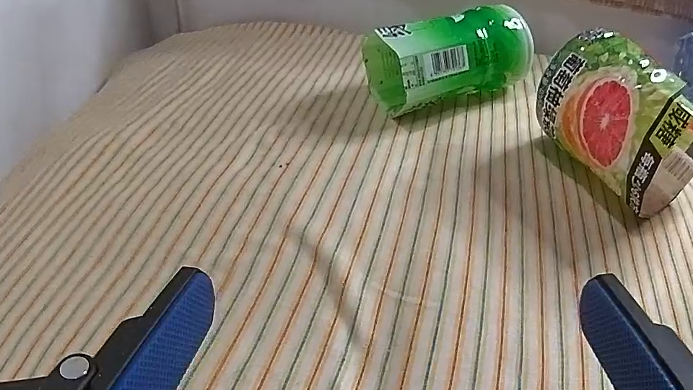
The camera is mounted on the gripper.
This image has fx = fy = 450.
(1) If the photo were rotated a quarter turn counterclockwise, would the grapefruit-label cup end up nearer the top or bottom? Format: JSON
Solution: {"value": "top"}
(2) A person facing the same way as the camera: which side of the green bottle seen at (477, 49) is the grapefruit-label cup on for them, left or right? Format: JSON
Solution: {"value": "right"}
